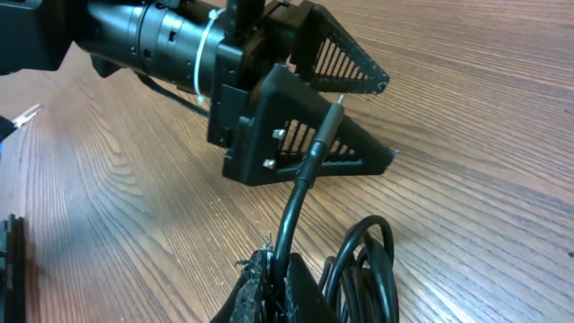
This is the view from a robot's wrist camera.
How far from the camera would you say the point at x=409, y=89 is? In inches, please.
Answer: ~13.0 inches
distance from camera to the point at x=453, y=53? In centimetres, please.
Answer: ~33.5 centimetres
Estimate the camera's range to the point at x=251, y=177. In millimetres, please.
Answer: ~155 millimetres
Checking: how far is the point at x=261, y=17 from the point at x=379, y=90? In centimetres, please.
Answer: ~11.0 centimetres
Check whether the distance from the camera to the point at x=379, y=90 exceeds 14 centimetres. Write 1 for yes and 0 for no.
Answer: 1
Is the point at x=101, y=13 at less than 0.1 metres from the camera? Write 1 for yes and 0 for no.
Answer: 0
